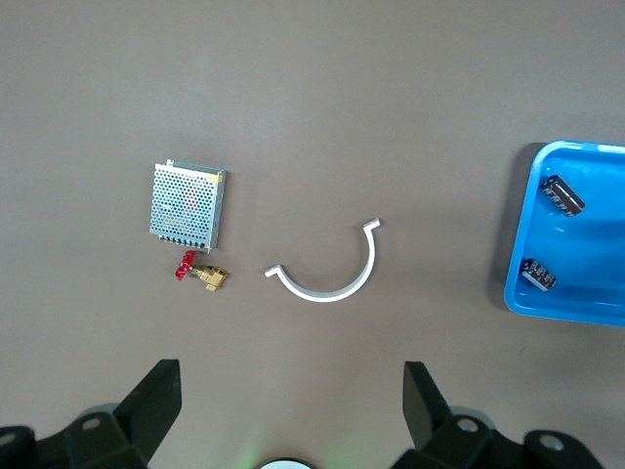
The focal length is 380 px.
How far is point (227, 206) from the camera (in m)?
0.611
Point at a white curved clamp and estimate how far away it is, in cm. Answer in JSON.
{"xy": [319, 297], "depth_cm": 61.4}
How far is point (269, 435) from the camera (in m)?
0.698
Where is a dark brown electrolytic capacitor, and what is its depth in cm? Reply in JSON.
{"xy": [557, 190], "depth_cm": 54.1}
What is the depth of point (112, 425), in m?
0.107
